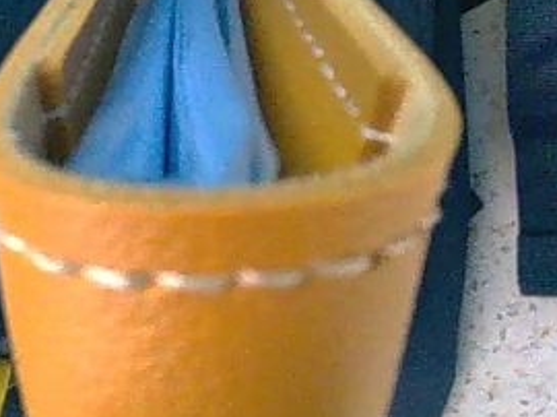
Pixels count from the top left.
Out of the surface at (308, 106) and the surface at (555, 275), closest to the camera is the surface at (308, 106).
The surface at (454, 34) has a depth from the camera of twenty-seven centimetres.
Taking depth into account, the surface at (555, 275) and the surface at (308, 106) are twenty centimetres apart.
Along the camera's viewing axis, the surface at (75, 164) is six centimetres out.
When the surface at (347, 25) and the surface at (539, 387) are compared by distance to the camera, the closer is the surface at (347, 25).
Measured from the camera, the surface at (551, 335) is twenty-five centimetres away.
Straight-line distance, the surface at (75, 164) to the surface at (347, 25): two centimetres.
